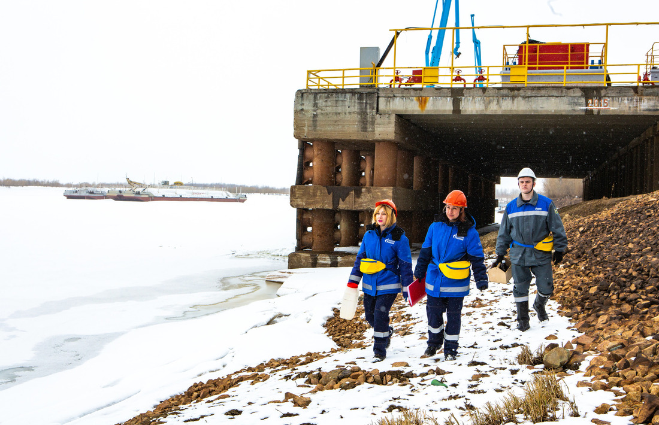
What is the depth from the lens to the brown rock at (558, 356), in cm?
384.0
